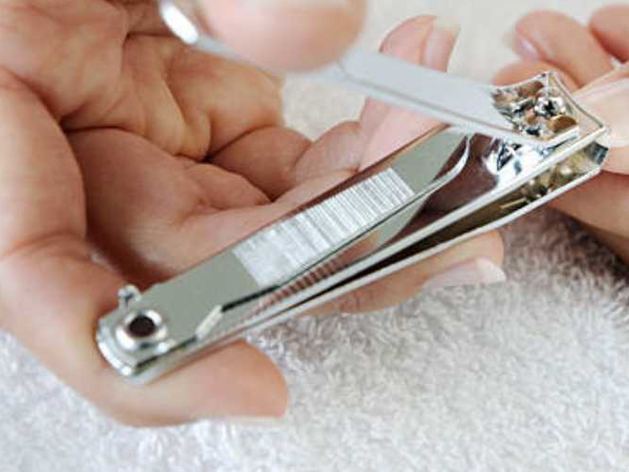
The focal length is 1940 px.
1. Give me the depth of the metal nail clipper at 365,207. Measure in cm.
about 28.5 centimetres
